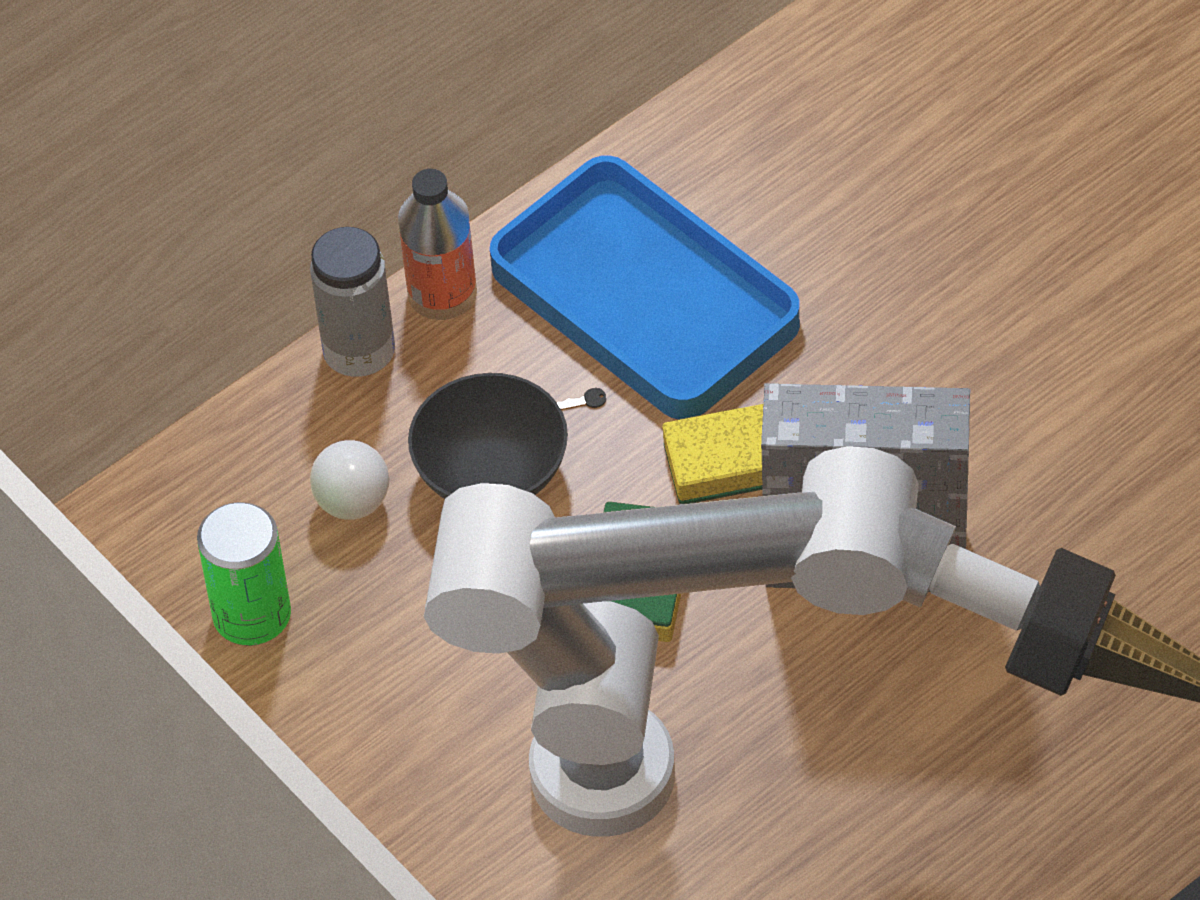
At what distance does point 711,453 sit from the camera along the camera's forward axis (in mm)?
4111

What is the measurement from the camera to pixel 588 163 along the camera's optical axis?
4302 mm

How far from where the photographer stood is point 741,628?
404.4cm

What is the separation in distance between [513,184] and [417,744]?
1.632m

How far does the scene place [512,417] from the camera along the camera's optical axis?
4.161 metres

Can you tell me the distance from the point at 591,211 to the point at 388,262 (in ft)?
3.905

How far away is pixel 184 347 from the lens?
17.768ft

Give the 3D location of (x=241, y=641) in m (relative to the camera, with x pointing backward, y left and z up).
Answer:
(-4.046, 0.298, -0.159)

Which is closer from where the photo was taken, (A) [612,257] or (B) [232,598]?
(B) [232,598]

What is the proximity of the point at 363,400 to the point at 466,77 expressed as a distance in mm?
1480

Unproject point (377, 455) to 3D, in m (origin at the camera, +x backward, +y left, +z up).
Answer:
(-4.099, 0.187, -0.005)

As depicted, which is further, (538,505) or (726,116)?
(726,116)

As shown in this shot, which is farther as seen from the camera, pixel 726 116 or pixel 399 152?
pixel 399 152

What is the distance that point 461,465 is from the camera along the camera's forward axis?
414.9cm

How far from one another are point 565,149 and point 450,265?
138.4cm

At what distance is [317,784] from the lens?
132.09 inches

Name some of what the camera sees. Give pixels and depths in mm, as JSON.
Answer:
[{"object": "sponge", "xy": [715, 454], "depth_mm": 4110}, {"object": "ball", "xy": [349, 479], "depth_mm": 4076}]

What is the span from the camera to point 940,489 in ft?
12.909
